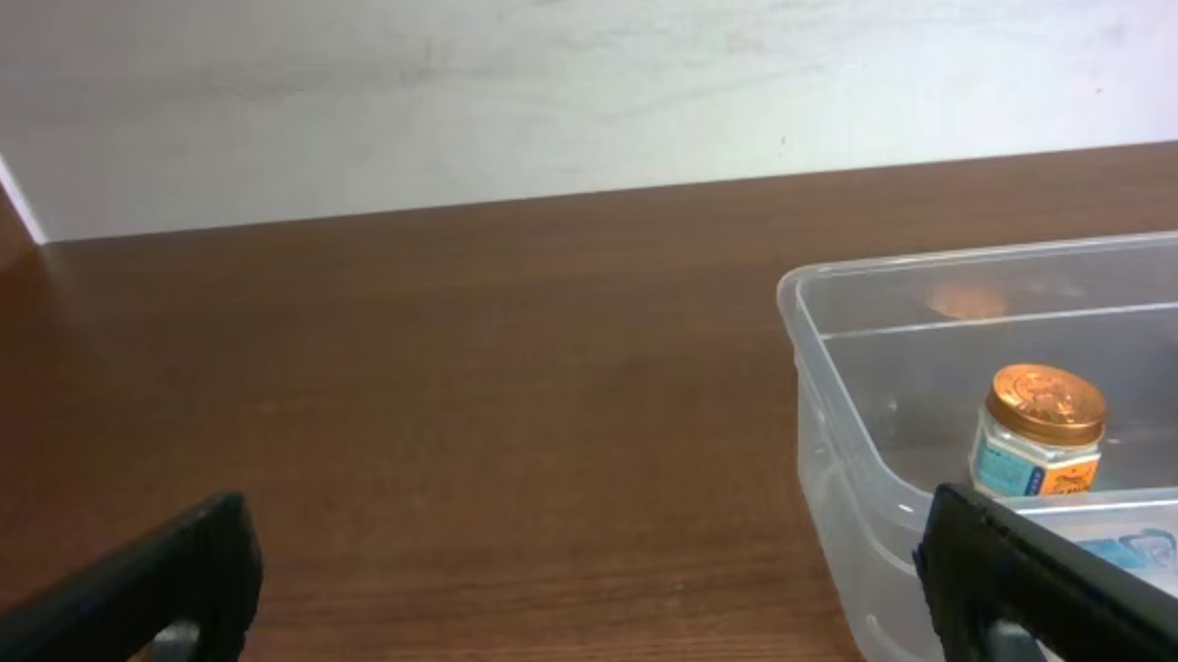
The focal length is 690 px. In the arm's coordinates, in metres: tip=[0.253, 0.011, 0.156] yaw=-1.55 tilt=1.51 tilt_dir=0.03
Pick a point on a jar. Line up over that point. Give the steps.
Jar: at (1045, 414)
Spot straight below the gripper: below the picture
Error right in the picture ≈ 0.161 m
Error up in the picture ≈ 0.137 m
Picture right, in the arm's axes = (cos(yaw), sin(yaw)) = (cos(-1.55), sin(-1.55)) = (0.021, -1.000)
Picture up, in the arm's axes = (-sin(yaw), cos(yaw)) = (1.000, 0.021)
Move = error right × picture right + error up × picture up = 0.161 × (0.021, -1.000) + 0.137 × (1.000, 0.021) = (0.140, -0.158) m
Target = tip + move = (0.253, 0.011) + (0.140, -0.158) = (0.393, -0.147) m
Length of the move = √(0.140² + (-0.158)²) = 0.211 m
Already lined up (within 0.02 m)? 0.211 ≥ 0.02, so no
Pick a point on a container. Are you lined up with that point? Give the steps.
Container: at (1138, 310)
Spot straight below the gripper: below the picture
Error right in the picture ≈ 0.221 m
Error up in the picture ≈ 0.180 m
Picture right, in the arm's axes = (cos(yaw), sin(yaw)) = (cos(-1.55), sin(-1.55)) = (0.021, -1.000)
Picture up, in the arm's axes = (-sin(yaw), cos(yaw)) = (1.000, 0.021)
Move = error right × picture right + error up × picture up = 0.221 × (0.021, -1.000) + 0.180 × (1.000, 0.021) = (0.185, -0.217) m
Target = tip + move = (0.253, 0.011) + (0.185, -0.217) = (0.438, -0.206) m
Length of the move = √(0.185² + (-0.217)²) = 0.285 m
Lined up (within 0.02 m)? 0.285 ≥ 0.02, so no
